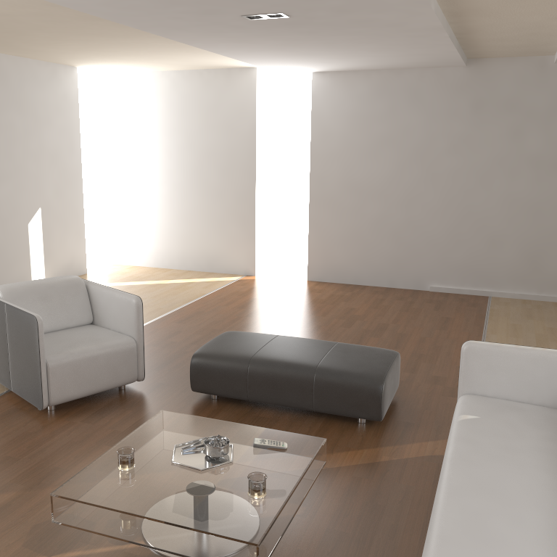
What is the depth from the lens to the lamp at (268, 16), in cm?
426.5
